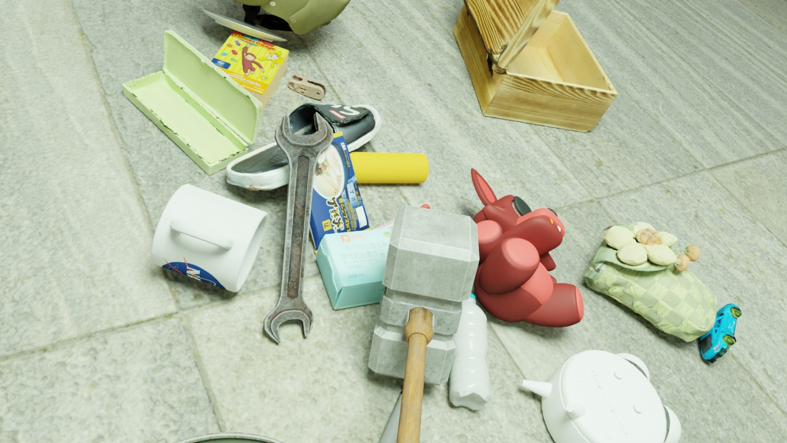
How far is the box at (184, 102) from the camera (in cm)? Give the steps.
Endpoints: (147, 74), (245, 153)
Actual size ≈ 16.4 cm
Size in the image = √((245 - 147)² + (153 - 74)²) = 126 px
Focal length ≈ 560 px
Distance from the camera = focal length · actual size / size in the image = 560 · 16.4 / 126 = 72.9 cm
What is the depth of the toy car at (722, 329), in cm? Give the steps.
Endpoints: (739, 308), (703, 359)
Actual size ≈ 8.7 cm
Size in the image = √((739 - 703)² + (359 - 308)²) = 62 px
Distance from the camera = focal length · actual size / size in the image = 560 · 8.7 / 62 = 78.6 cm
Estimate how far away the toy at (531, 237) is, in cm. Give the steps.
Endpoints: (472, 169), (578, 322)
Actual size ≈ 23.7 cm
Size in the image = √((578 - 472)² + (322 - 169)²) = 186 px
Distance from the camera = focal length · actual size / size in the image = 560 · 23.7 / 186 = 71.4 cm
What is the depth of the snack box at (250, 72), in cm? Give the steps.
Endpoints: (224, 42), (279, 81)
Actual size ≈ 10.2 cm
Size in the image = √((279 - 224)² + (81 - 42)²) = 67 px
Distance from the camera = focal length · actual size / size in the image = 560 · 10.2 / 67 = 85.3 cm
